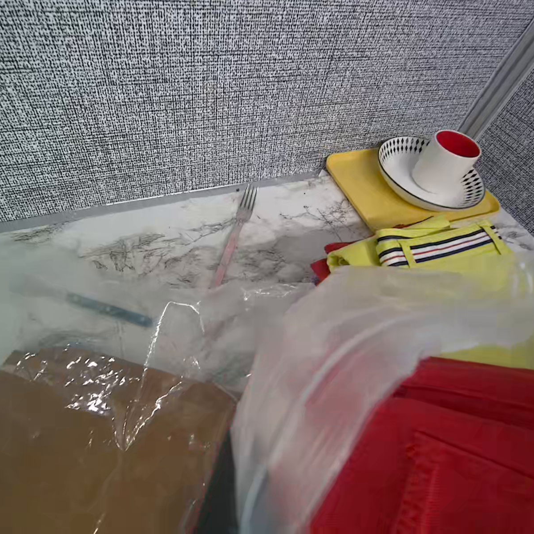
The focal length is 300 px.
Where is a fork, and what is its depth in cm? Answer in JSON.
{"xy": [248, 201], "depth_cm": 51.7}
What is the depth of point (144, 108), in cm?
42.8
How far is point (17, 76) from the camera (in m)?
0.354
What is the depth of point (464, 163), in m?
0.512
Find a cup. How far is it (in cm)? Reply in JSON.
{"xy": [447, 160], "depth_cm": 52.0}
